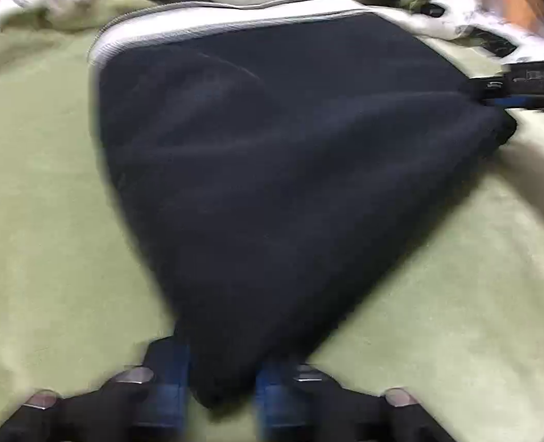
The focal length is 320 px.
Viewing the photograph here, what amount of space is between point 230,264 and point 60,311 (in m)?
0.088

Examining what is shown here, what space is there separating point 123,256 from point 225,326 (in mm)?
77

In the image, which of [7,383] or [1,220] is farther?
[1,220]

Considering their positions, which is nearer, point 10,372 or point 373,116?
point 10,372

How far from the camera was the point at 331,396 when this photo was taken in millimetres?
70

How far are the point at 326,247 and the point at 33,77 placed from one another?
1.689ft

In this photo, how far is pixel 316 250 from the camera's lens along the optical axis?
121 mm

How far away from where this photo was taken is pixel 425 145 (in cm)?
16.4

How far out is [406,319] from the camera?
0.137 m

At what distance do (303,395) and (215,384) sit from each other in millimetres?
33

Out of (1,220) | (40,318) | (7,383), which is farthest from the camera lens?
(1,220)

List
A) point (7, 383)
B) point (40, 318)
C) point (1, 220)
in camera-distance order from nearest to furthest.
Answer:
point (7, 383)
point (40, 318)
point (1, 220)

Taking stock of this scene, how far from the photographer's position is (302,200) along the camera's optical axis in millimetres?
132

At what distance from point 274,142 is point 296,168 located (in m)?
0.019

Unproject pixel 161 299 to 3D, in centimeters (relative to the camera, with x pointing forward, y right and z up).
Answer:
(13.4, -4.9, -3.6)

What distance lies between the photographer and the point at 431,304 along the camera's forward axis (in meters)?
0.143

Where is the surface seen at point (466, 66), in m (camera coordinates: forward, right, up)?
(0.467, 0.383, 0.289)

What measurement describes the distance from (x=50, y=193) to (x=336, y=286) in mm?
188

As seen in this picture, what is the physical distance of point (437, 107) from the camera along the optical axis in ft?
0.609

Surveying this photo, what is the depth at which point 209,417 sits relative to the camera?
0.331ft

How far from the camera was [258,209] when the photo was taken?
0.128 m

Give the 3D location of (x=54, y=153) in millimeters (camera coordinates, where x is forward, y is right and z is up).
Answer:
(209, -174, 58)

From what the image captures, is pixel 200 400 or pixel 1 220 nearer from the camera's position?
pixel 200 400
